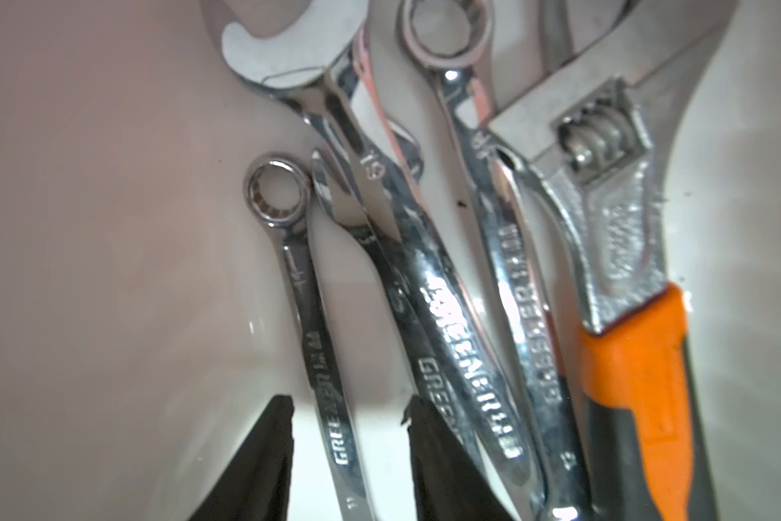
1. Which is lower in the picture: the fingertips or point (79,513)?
Point (79,513).
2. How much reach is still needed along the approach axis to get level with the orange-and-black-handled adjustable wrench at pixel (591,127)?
11 mm.
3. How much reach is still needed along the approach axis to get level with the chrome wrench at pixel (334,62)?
25 mm.
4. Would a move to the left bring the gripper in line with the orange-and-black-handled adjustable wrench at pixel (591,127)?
No.
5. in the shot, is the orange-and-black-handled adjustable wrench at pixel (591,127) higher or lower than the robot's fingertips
Higher.
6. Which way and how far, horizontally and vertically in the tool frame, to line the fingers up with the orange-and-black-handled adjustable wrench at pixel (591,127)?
52 mm to the right, then 74 mm up.
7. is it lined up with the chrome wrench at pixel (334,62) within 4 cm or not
No.
